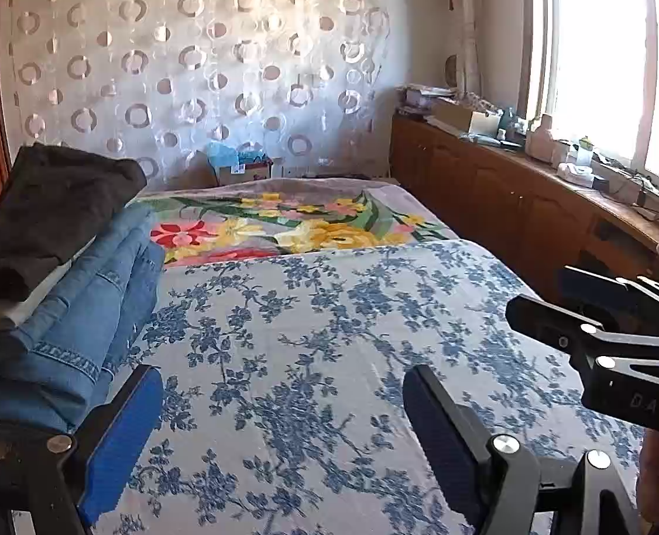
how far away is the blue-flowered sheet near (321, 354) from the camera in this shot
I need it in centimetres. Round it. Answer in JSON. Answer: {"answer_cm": 32}
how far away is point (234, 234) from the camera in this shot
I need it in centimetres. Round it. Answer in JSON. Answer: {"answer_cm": 110}
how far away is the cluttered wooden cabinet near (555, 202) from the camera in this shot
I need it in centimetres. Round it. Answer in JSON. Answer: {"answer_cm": 130}
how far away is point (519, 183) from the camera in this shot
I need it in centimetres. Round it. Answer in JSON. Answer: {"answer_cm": 146}
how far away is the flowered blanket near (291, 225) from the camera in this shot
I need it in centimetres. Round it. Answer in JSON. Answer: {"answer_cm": 119}
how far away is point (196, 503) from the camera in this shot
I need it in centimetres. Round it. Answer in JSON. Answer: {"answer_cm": 19}
